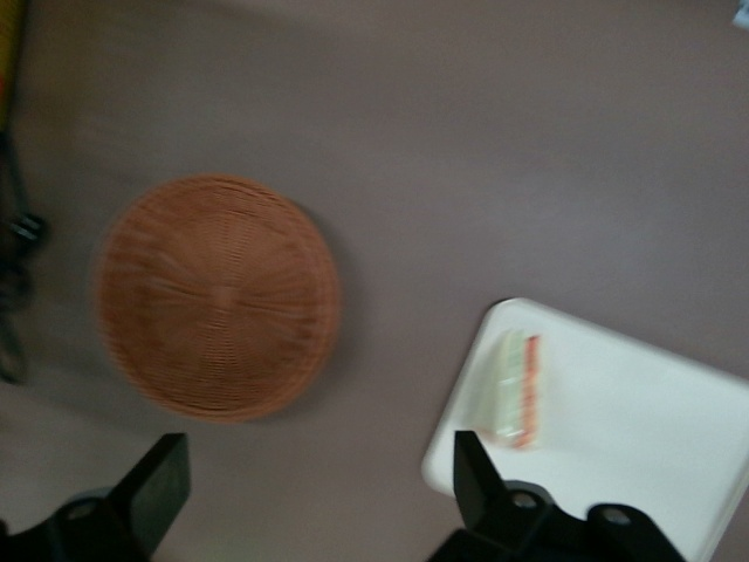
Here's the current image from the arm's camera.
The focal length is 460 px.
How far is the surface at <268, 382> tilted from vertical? 45°
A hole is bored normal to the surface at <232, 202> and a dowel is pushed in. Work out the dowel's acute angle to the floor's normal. 53°
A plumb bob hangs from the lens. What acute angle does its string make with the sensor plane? 84°
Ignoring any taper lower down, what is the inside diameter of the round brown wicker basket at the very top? 27.5cm
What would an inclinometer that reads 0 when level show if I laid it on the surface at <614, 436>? 0°
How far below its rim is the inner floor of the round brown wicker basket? 4.5cm
